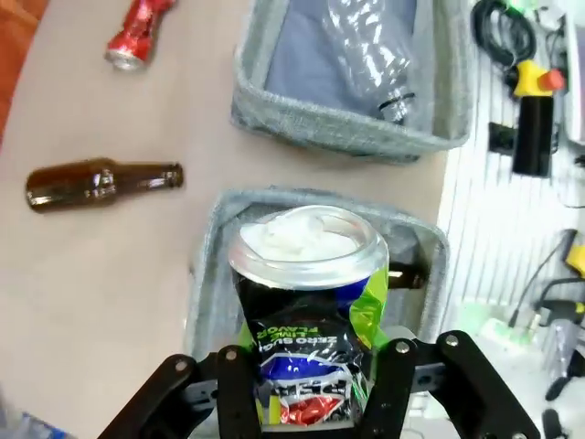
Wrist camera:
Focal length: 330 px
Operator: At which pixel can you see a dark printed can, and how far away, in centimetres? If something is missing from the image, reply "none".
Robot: (306, 274), 10 centimetres
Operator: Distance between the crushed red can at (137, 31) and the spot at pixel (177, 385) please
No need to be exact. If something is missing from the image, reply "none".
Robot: roughly 35 centimetres
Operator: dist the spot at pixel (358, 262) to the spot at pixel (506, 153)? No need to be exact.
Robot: roughly 57 centimetres
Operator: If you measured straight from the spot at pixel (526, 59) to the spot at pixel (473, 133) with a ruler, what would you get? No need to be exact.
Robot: roughly 23 centimetres
